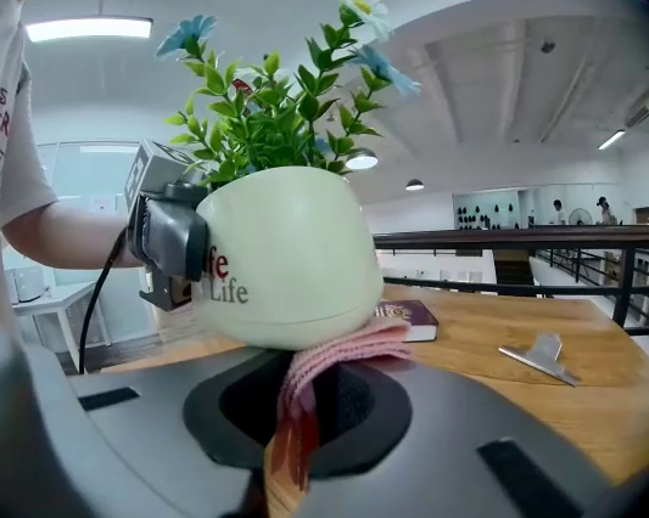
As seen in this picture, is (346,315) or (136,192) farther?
(136,192)

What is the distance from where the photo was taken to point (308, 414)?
0.294ft

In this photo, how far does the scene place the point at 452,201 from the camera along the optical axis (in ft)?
16.578

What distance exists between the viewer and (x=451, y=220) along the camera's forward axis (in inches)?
202.66

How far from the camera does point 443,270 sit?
4.585 m

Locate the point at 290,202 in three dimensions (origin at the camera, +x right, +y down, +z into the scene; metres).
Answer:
(-0.013, -0.022, 0.068)

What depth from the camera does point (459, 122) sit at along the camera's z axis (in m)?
3.223

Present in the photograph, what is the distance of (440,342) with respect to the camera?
1.204 feet

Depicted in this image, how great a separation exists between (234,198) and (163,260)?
0.044 metres

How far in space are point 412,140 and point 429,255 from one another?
3.323m

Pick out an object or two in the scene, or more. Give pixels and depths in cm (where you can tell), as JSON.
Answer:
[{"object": "cream pot", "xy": [279, 253], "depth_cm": 6.6}, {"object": "folded pink cloth", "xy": [334, 350]}]

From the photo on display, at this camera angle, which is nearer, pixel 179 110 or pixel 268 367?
pixel 268 367

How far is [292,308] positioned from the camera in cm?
6.6

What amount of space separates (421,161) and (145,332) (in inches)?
275.96

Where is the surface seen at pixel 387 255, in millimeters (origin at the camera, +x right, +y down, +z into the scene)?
(2123, -91, 6087)

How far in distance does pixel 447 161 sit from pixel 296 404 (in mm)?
6283

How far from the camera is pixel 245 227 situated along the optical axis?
0.220 ft

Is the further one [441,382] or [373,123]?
[373,123]
